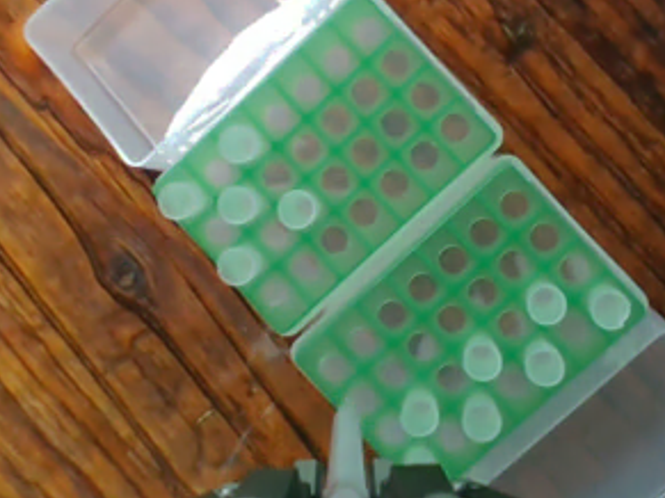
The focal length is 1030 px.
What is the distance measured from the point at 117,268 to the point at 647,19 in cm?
31.4

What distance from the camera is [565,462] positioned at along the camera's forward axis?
0.529 m

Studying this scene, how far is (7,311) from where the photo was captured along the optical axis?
0.588 m

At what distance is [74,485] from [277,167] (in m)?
0.274

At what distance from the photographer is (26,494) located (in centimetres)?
60.0

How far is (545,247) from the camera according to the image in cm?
40.9

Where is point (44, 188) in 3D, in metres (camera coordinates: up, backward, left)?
(0.034, -0.576, 0.159)

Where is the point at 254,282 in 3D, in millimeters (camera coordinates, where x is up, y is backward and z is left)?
(-13, -418, 31)

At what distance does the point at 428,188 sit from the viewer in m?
0.412

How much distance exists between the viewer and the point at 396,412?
422mm

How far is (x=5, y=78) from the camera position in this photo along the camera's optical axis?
1.874 ft

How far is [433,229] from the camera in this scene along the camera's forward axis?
0.413m

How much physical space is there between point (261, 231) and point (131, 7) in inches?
5.62

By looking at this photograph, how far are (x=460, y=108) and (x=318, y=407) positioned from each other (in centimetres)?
22.6

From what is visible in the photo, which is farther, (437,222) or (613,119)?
(613,119)

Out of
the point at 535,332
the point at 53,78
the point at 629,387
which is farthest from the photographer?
the point at 53,78

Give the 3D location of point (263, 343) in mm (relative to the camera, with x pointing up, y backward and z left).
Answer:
(-52, -572, 38)

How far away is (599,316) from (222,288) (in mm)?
237

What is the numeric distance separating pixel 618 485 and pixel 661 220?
13.7cm

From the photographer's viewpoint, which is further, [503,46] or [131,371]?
[131,371]

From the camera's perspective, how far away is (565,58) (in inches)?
20.94

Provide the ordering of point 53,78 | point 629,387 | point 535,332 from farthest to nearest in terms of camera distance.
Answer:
point 53,78, point 629,387, point 535,332

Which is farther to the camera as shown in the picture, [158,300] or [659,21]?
[158,300]
